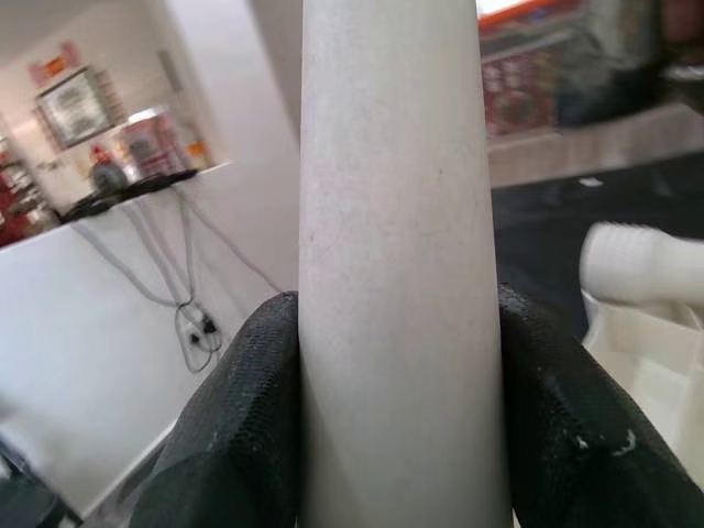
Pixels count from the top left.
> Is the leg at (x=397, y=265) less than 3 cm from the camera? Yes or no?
no
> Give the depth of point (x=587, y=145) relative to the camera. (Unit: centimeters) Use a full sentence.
The distance between the lens and point (x=587, y=145) is 91.9 cm.
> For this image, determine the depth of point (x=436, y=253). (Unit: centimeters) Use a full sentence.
The distance from the camera to point (x=436, y=253) is 6.8 cm.
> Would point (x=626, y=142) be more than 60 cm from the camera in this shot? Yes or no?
yes
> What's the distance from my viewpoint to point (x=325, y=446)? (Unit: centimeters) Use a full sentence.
The camera sees point (x=325, y=446) at a depth of 6.8 cm.
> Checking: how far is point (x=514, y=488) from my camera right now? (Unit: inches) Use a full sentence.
From the lens, point (x=514, y=488) is about 2.8 in away.
